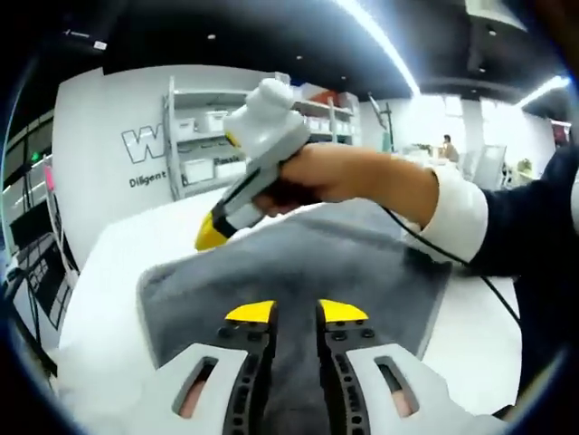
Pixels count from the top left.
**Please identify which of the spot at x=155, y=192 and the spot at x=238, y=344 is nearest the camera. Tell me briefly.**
Going with the spot at x=238, y=344.

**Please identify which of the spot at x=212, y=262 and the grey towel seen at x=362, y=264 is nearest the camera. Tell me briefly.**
Going with the grey towel seen at x=362, y=264.

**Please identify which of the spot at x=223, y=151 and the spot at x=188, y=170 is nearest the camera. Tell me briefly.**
Going with the spot at x=188, y=170.

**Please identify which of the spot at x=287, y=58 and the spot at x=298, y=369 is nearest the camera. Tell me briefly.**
Going with the spot at x=298, y=369.

